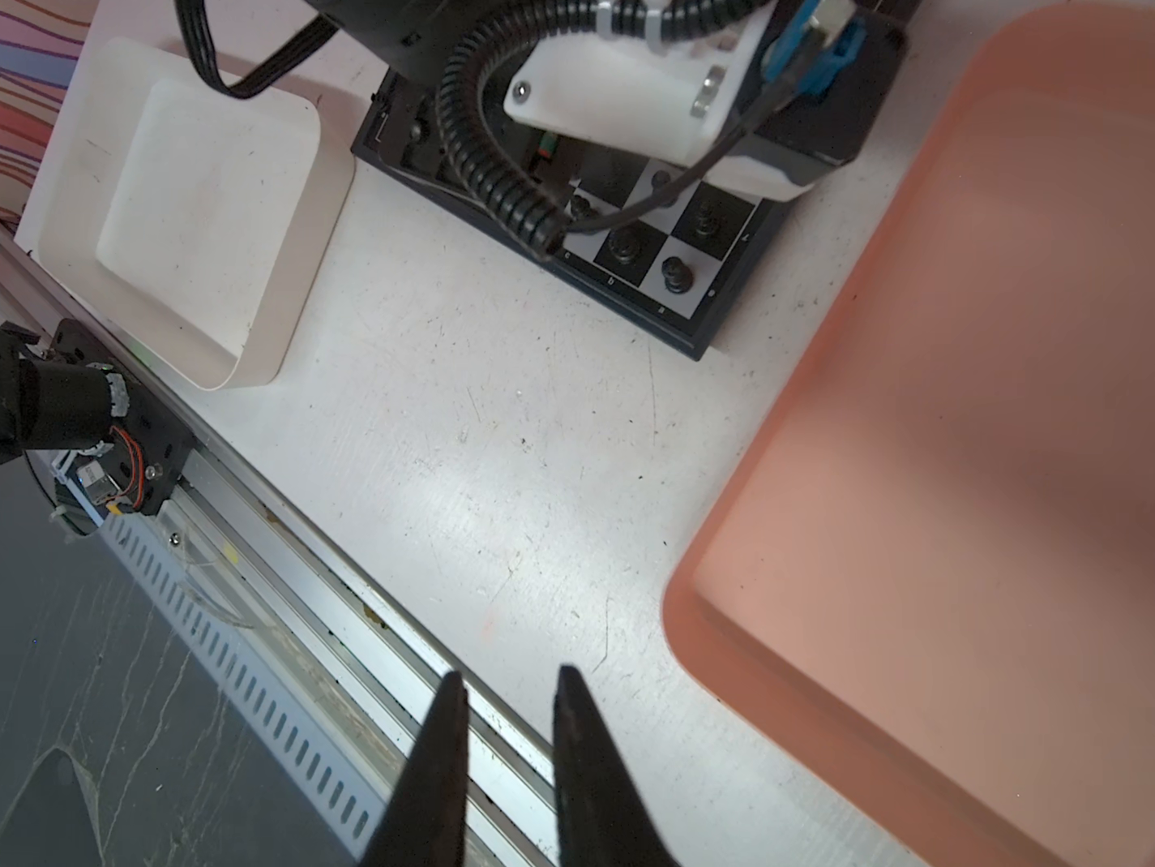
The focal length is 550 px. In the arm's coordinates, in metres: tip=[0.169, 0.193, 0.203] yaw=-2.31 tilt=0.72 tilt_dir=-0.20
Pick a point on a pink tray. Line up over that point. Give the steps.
Pink tray: at (1017, 451)
Where the gripper would land: (661, 548)
Offset right in the image ≈ 0.140 m
Offset up in the image ≈ 0.042 m
Image right, in the arm's axes = (cos(yaw), sin(yaw)) = (cos(-2.31), sin(-2.31)) = (-0.674, -0.739)
Image up, in the arm's axes = (-sin(yaw), cos(yaw)) = (0.739, -0.674)
Move = offset right · image right + offset up · image up = 0.140 · (-0.674, -0.739) + 0.042 · (0.739, -0.674) = (-0.063, -0.132) m
New position = tip + move = (0.169, 0.193) + (-0.063, -0.132) = (0.106, 0.061) m
Distance to move = √((-0.063)² + (-0.132)²) = 0.146 m
Lined up already (within 0.02 m)? 0.146 ≥ 0.02, so no
